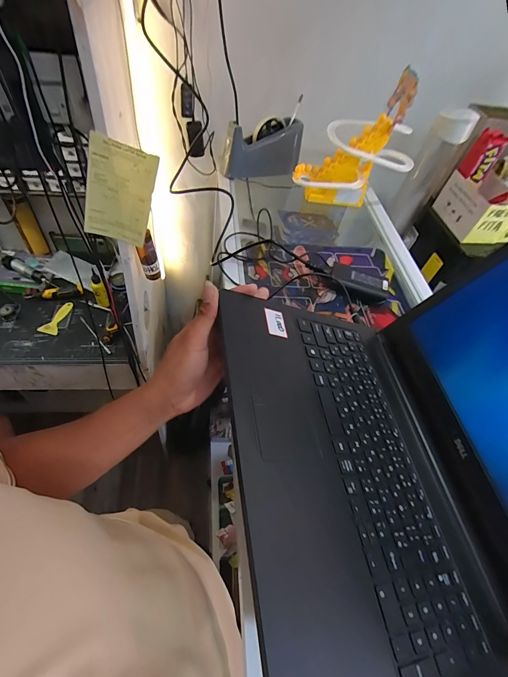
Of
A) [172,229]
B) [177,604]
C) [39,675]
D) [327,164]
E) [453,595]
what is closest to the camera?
[39,675]

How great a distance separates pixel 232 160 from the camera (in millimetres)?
823

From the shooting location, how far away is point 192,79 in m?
0.801

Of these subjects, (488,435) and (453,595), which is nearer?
(453,595)

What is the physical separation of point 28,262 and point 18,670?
1017mm

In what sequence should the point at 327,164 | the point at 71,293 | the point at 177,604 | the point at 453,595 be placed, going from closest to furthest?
the point at 177,604
the point at 453,595
the point at 327,164
the point at 71,293

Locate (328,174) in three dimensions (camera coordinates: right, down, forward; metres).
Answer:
(0.162, -0.354, 0.796)

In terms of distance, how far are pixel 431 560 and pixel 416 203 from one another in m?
0.889

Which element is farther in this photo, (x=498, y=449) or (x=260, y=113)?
(x=260, y=113)

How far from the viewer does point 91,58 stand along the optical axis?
1.475 ft

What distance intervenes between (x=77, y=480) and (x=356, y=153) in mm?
815

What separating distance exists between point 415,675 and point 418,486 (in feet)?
0.511

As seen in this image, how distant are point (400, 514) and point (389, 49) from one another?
3.083 ft

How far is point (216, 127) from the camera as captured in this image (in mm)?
876

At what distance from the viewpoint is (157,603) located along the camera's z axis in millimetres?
198

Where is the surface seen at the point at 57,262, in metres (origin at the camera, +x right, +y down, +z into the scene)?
(-0.605, -0.211, 0.920)

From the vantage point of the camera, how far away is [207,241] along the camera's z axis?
3.632ft

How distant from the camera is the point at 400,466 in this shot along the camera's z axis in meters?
0.317

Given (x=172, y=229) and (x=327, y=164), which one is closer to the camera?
(x=327, y=164)

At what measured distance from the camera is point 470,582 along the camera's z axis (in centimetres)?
26.6

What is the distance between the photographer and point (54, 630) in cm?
12.4

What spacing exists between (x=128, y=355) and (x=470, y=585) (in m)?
0.756

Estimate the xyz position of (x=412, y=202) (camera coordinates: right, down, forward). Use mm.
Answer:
(407, -332, 924)
